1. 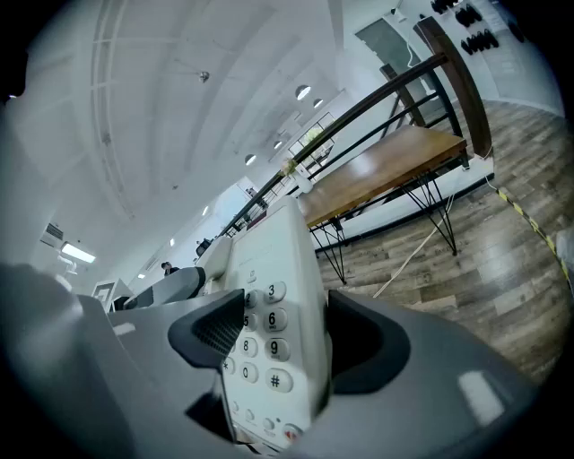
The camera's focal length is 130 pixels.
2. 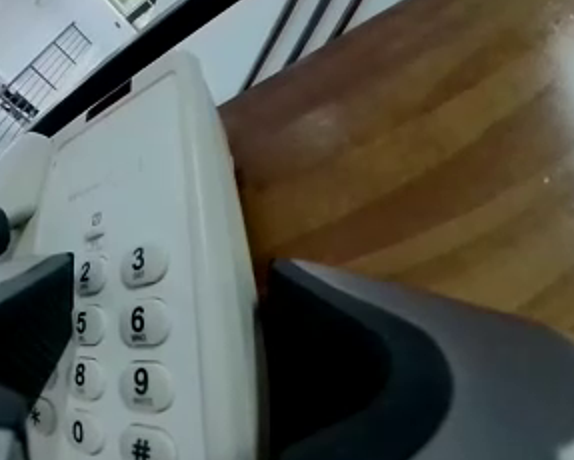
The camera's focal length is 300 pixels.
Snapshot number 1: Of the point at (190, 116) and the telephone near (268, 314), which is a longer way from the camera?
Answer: point at (190, 116)
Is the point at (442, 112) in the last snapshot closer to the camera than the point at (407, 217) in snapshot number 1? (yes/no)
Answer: yes
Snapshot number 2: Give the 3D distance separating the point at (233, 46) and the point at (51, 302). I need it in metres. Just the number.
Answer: 1.865
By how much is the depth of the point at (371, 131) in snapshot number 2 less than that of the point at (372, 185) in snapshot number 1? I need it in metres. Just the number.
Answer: 0.369
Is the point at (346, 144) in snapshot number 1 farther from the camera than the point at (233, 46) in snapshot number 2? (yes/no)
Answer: yes
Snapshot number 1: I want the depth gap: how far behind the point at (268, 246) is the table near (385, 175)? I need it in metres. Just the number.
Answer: 0.411
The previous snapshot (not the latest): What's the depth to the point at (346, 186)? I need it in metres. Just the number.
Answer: 0.742
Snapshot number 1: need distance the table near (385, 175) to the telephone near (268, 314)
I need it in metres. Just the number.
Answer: 0.712
